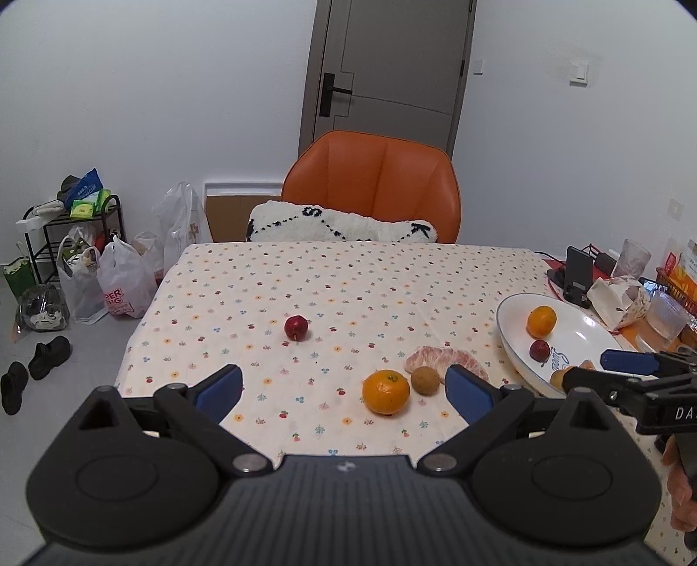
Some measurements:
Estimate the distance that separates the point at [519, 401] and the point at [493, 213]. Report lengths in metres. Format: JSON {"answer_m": 1.580}
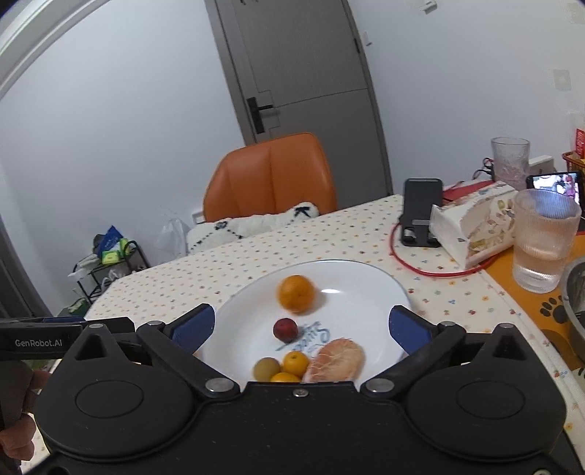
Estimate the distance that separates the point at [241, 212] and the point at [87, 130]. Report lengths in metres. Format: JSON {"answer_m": 1.578}
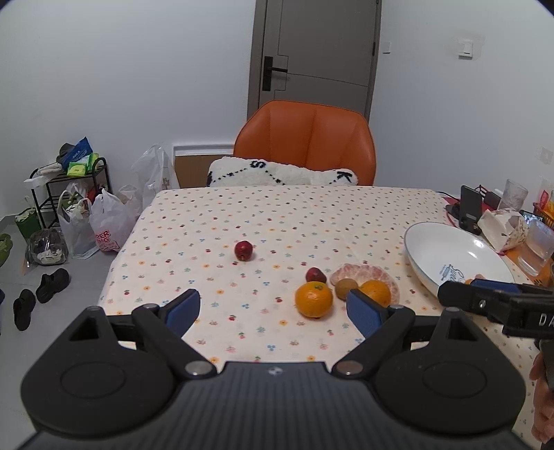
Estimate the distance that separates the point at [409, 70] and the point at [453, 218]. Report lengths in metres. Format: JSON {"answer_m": 1.223}
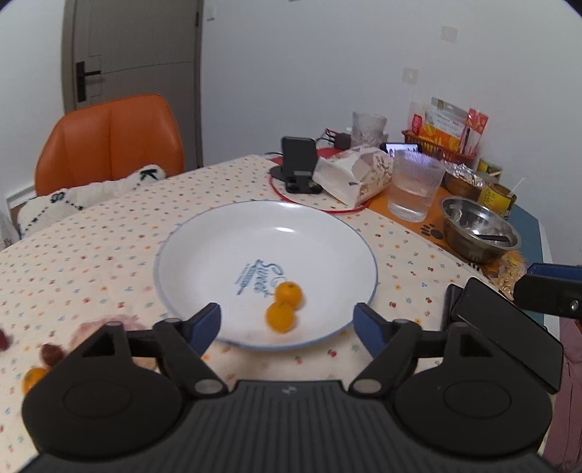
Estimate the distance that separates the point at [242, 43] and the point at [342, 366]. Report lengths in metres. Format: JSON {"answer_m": 1.474}
